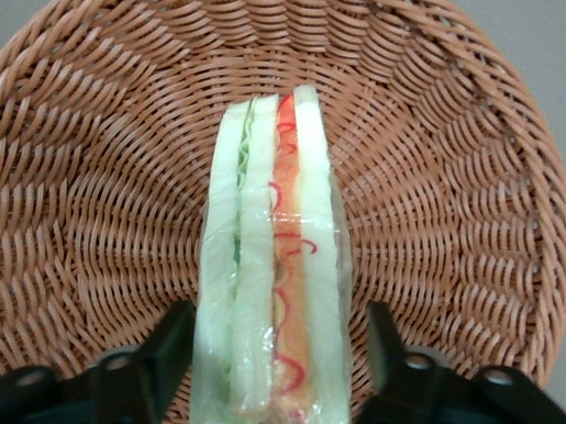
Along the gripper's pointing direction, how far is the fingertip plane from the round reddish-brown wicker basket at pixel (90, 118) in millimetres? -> Approximately 73 mm.
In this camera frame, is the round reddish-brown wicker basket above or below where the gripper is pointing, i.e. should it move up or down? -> Go up to aim at the round reddish-brown wicker basket.
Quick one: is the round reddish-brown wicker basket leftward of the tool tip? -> yes
